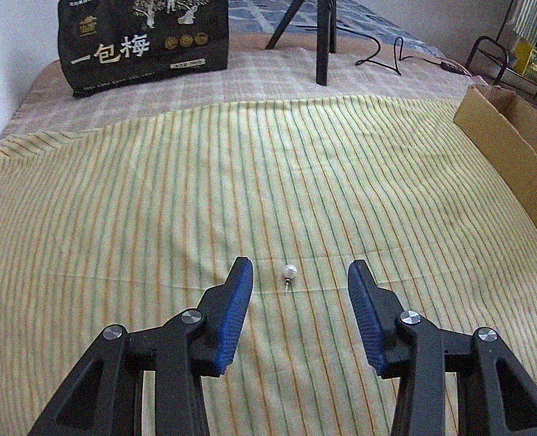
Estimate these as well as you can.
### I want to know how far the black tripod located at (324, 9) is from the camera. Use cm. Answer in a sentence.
Measured from the camera, the black tripod located at (324, 9) is 27 cm away.

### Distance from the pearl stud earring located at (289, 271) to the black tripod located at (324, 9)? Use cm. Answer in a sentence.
Going straight from the black tripod located at (324, 9) to the pearl stud earring located at (289, 271) covers 33 cm.

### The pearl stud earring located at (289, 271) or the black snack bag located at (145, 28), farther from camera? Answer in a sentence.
Of the pearl stud earring located at (289, 271) and the black snack bag located at (145, 28), the one sitting further away is the black snack bag.

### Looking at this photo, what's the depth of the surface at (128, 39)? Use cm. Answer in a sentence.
In this image, the depth of the surface at (128, 39) is roughly 25 cm.

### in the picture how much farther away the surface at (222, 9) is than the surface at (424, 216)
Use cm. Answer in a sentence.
Seen from the camera, the surface at (222, 9) lies further off than the surface at (424, 216) by about 7 cm.

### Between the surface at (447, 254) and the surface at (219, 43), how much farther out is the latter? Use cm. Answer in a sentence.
The depth offset of the surface at (219, 43) relative to the surface at (447, 254) is 12 cm.

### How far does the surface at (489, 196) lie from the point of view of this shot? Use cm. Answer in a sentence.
From where the picture was taken, the surface at (489, 196) is about 22 cm away.

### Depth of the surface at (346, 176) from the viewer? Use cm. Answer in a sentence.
Along the camera's viewing axis, the surface at (346, 176) is 22 cm out.

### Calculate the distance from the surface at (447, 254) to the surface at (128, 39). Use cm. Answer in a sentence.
Taking depth into account, the surface at (447, 254) and the surface at (128, 39) are 41 cm apart.

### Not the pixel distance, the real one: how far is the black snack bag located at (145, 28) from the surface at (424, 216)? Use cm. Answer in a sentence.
Measured in 3D, the distance from the black snack bag located at (145, 28) to the surface at (424, 216) is 38 cm.

